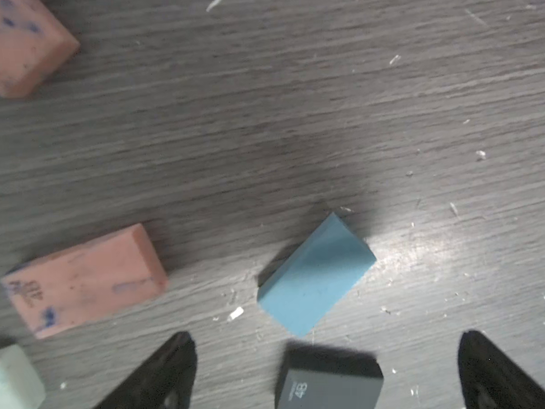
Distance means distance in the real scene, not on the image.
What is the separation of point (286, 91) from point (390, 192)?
5.6cm

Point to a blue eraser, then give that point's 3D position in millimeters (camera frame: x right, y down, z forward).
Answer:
(316, 276), at (18, 26, 120)

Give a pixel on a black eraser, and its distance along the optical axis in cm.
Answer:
[328,388], 13.5 cm

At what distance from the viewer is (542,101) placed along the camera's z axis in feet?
0.357

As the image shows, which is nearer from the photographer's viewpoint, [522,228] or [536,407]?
[536,407]

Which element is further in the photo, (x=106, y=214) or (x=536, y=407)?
(x=106, y=214)

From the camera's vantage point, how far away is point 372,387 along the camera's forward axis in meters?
0.135

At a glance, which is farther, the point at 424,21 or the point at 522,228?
the point at 522,228

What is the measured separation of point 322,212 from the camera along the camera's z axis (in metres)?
0.122

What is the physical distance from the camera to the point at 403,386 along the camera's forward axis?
14.8 cm

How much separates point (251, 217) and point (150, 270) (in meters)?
0.039

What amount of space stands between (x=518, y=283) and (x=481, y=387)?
8.4 cm

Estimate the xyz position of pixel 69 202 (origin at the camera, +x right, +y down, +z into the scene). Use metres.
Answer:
(-0.070, -0.001, 0.120)

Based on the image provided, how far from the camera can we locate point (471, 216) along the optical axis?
0.404ft

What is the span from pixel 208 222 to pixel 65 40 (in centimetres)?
6.9

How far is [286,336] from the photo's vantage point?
0.139 metres

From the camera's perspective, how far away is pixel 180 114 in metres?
0.112

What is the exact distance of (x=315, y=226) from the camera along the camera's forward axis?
12.4 cm

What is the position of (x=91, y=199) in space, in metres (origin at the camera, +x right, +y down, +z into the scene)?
(-0.063, -0.002, 0.120)
